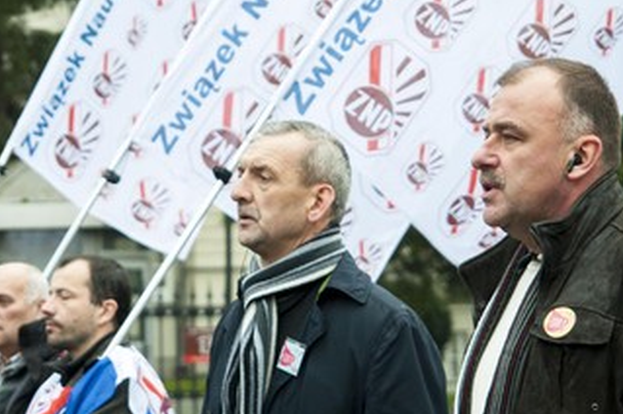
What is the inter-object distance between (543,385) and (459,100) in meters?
3.69

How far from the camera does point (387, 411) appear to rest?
4.85 meters

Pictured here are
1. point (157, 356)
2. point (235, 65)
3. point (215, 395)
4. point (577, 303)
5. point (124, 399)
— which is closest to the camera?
point (577, 303)

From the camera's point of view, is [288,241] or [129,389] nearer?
[288,241]

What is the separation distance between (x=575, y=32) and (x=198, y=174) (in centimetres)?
261

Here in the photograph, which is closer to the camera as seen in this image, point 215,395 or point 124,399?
point 215,395

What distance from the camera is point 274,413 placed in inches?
193

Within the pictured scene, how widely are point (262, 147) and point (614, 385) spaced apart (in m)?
1.86

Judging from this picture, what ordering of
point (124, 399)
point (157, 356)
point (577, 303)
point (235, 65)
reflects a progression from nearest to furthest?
1. point (577, 303)
2. point (124, 399)
3. point (235, 65)
4. point (157, 356)

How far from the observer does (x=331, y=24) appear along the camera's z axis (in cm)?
673

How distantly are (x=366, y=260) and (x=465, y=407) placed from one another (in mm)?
4235

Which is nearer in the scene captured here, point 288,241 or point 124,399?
point 288,241

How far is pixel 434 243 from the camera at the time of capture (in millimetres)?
7181

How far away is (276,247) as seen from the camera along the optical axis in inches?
201

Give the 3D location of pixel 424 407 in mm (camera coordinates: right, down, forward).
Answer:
(286, 505, 4885)

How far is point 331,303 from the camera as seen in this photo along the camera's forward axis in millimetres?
5013

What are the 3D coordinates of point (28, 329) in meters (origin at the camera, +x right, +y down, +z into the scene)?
(-1.02, 0.44, 6.96)

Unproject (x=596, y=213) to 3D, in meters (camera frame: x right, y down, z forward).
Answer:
(0.53, 0.01, 3.63)

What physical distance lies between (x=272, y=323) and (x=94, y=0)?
16.6 feet

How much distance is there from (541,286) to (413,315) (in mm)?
1436

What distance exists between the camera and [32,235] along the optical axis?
19.1 metres

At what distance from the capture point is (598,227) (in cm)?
362

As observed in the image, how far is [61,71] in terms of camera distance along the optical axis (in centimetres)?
965
